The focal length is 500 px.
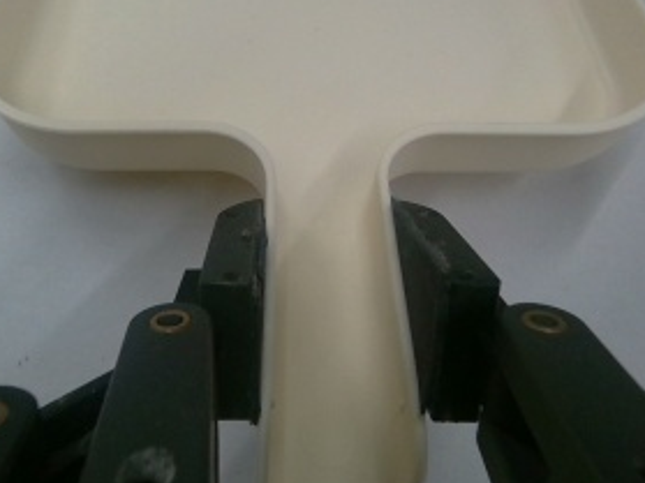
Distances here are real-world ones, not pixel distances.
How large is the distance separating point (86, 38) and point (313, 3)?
6.8 cm

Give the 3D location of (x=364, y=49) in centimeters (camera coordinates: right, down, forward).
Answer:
(1.1, -5.3, 14.0)

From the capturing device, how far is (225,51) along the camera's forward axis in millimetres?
136

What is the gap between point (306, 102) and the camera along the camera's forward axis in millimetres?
126

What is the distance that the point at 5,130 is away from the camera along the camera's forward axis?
139 mm

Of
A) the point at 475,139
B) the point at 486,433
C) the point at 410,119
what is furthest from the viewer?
the point at 410,119

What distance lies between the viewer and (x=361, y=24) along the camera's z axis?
0.482 ft

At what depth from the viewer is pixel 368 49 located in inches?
5.53

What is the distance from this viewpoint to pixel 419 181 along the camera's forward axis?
140mm

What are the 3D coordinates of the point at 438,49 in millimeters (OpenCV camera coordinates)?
(32, -53, 142)

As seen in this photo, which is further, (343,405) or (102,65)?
(102,65)

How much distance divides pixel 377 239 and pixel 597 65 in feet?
0.28

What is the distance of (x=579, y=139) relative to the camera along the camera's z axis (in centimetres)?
10.6

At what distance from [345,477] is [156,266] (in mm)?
73

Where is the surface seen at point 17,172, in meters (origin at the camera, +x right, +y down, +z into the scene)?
(-0.087, -0.020, 0.135)

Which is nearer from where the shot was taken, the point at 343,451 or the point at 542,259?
the point at 343,451

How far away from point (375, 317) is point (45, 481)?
0.06m

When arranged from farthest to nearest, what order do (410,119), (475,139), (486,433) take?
(410,119) > (475,139) > (486,433)

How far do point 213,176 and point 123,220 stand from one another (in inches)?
1.08

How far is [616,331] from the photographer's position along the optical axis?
0.449 feet

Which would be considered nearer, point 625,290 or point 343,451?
point 343,451

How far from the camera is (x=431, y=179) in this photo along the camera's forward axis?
0.469 feet
